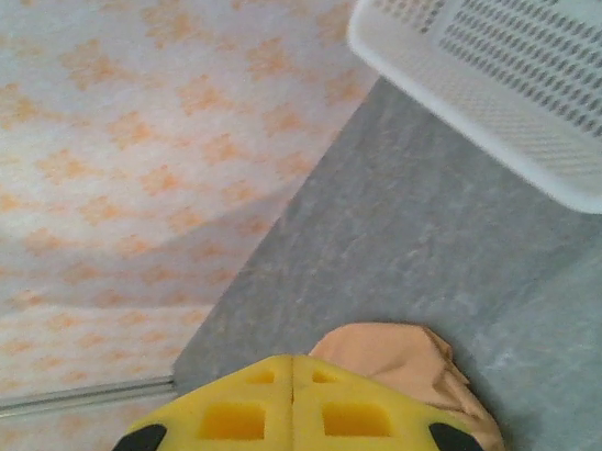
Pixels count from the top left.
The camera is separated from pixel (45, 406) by 0.905 meters.
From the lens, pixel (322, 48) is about 0.528 meters away.
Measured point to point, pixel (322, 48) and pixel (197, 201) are 0.287 meters apart.
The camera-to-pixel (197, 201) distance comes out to 0.649 meters.
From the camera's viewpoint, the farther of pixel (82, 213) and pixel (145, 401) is pixel (145, 401).
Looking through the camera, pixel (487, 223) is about 0.449 meters away.
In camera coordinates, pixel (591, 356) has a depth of 0.370 meters.
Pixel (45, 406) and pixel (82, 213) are 0.569 meters apart.
